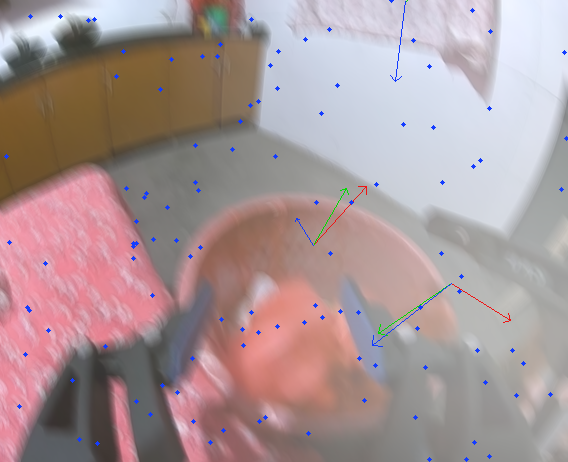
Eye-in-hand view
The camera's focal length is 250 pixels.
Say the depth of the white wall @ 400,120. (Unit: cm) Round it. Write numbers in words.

one hundred eight centimetres

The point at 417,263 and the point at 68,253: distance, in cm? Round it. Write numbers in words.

forty centimetres

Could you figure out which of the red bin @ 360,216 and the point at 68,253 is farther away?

the red bin @ 360,216

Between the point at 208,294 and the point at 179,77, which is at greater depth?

the point at 179,77

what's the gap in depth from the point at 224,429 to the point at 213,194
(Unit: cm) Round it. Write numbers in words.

one hundred four centimetres

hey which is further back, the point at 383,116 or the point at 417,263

the point at 383,116

